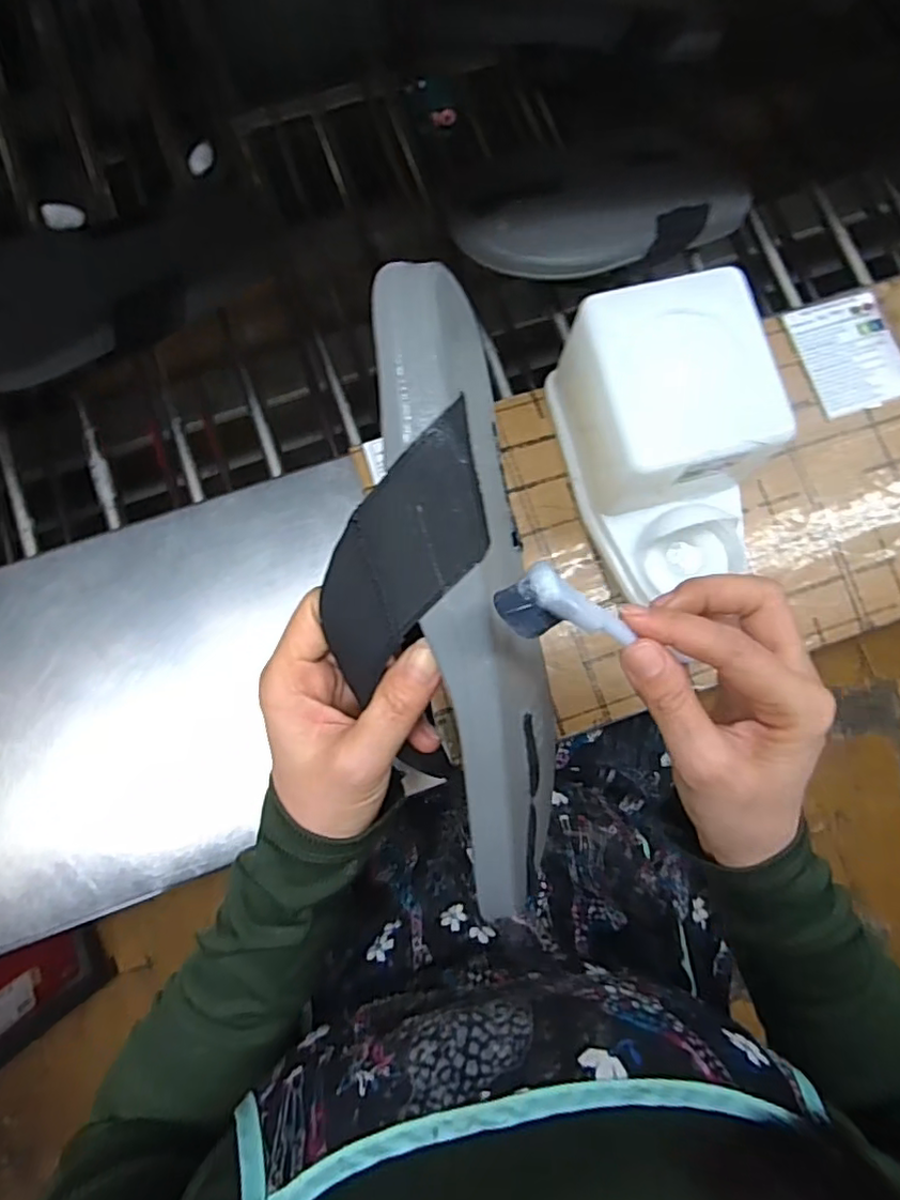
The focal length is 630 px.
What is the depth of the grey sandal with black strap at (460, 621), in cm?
27.8
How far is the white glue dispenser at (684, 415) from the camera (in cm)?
39.6
